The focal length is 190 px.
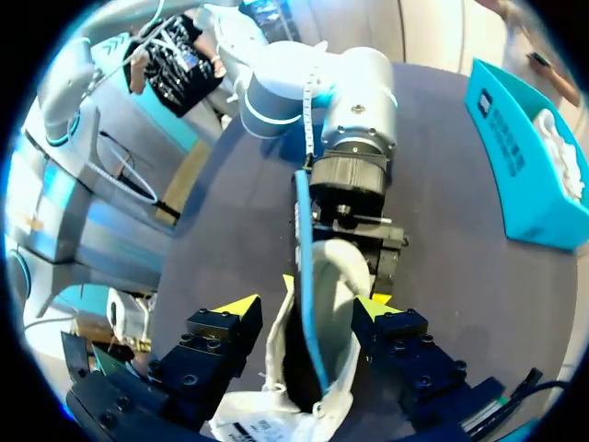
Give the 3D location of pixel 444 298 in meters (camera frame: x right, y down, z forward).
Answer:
(0.175, 0.093, 0.191)

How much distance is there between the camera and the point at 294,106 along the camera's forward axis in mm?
221

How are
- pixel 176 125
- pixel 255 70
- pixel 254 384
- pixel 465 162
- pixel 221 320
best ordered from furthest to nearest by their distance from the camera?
pixel 176 125 > pixel 465 162 > pixel 254 384 > pixel 255 70 > pixel 221 320

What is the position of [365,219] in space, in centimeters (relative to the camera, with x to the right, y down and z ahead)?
(5.9, -0.7, 19.2)

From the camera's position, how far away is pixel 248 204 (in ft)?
1.088

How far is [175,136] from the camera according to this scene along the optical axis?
69.06 inches

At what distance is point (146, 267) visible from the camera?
20.08 inches

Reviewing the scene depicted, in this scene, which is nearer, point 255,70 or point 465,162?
point 255,70

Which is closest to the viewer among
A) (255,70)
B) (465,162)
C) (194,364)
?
(194,364)

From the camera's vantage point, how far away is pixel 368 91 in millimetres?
182

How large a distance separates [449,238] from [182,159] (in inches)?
103.19

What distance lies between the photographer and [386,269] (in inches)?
7.40

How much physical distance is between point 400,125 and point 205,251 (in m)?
0.443

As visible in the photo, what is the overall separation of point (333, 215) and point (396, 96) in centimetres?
37.8

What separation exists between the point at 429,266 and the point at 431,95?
1.377ft

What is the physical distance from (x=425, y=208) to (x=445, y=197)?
0.142ft

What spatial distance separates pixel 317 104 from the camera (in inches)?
9.39

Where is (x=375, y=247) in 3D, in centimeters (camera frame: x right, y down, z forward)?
(7.3, 2.2, 20.2)

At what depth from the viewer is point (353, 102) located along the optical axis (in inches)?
7.28

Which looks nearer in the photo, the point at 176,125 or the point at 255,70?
the point at 255,70

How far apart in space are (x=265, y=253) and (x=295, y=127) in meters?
0.273

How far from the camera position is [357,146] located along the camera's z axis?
191mm

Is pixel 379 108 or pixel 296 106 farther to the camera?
pixel 296 106
